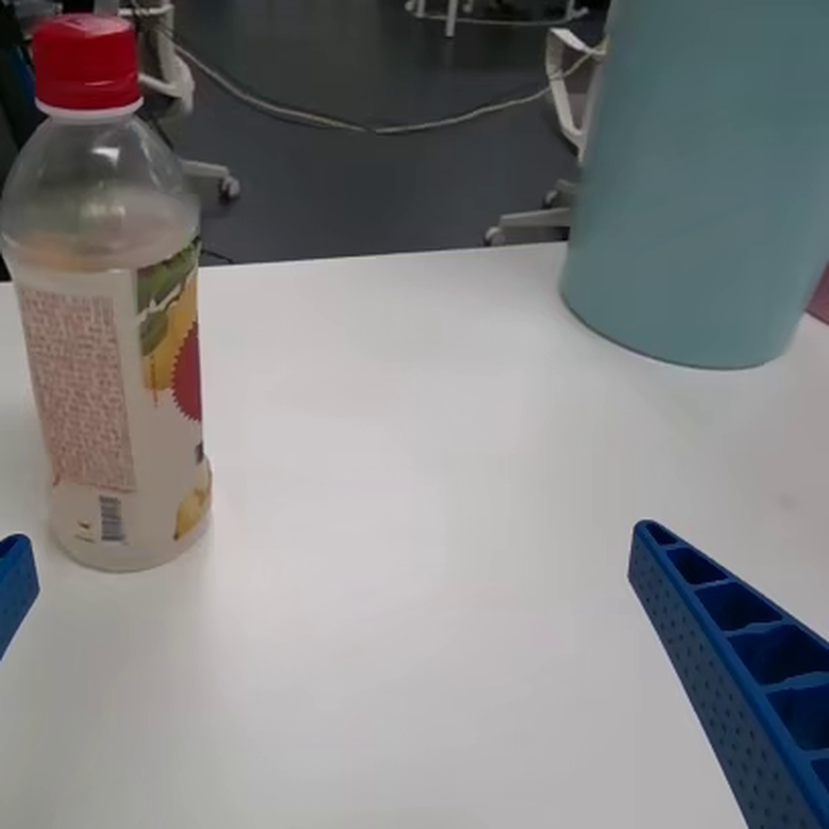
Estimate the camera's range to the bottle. 10.1 in
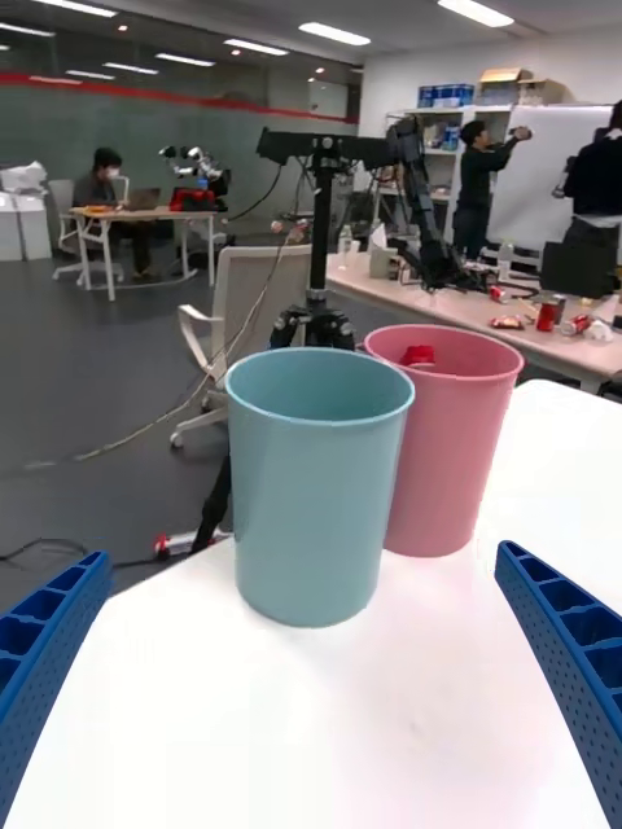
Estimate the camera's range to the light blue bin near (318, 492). 15.8 in
